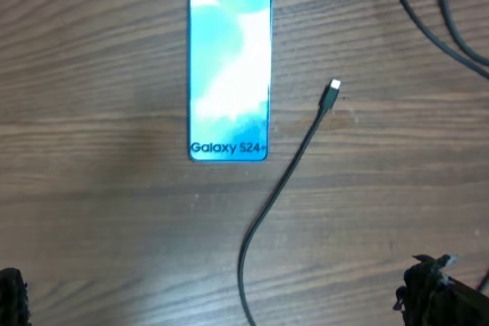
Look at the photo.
Robot, how far forward along the approach axis is the phone near (230, 10) from your fingertips? [inches]
Answer:
11.1
From the hand camera, give the phone near (230, 10)'s vertical offset from the gripper centerline. [inches] Positive means down.
Answer:
-1.8
Does the end effector need a leftward or rightward shift to align with the phone near (230, 10)?
Answer:
right
